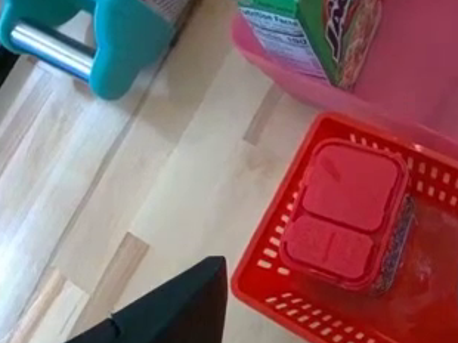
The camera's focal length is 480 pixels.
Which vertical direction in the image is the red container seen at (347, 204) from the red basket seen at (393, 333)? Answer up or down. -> up
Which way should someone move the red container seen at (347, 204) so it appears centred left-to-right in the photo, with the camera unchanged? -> left
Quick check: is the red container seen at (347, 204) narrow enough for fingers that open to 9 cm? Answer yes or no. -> yes
